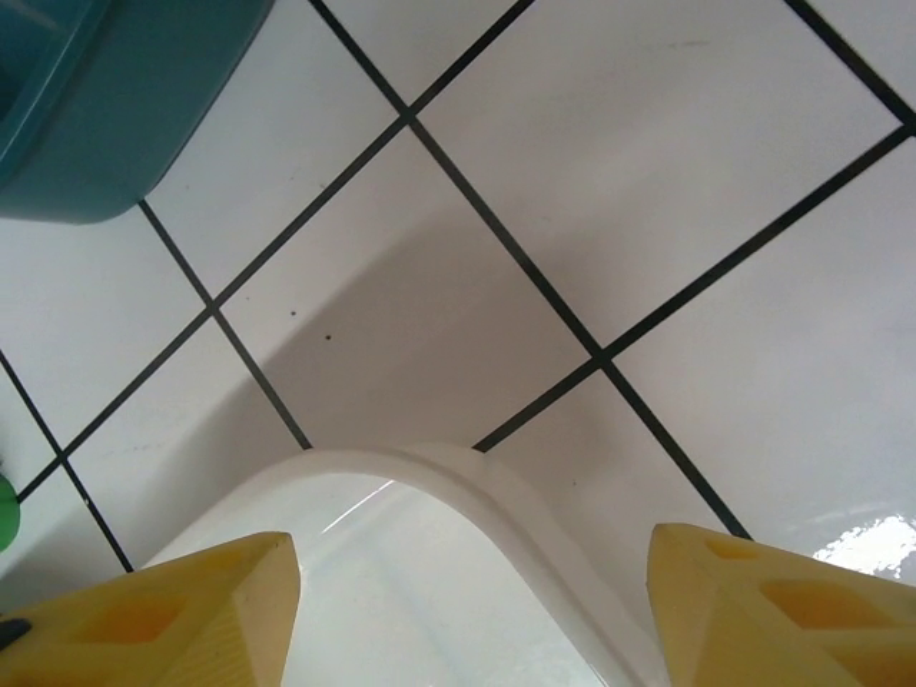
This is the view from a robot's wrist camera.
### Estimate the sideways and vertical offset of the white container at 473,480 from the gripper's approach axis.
right by 0.3 cm, down by 4.5 cm

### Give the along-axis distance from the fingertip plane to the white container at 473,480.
7.5 cm

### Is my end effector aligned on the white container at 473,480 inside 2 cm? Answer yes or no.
no

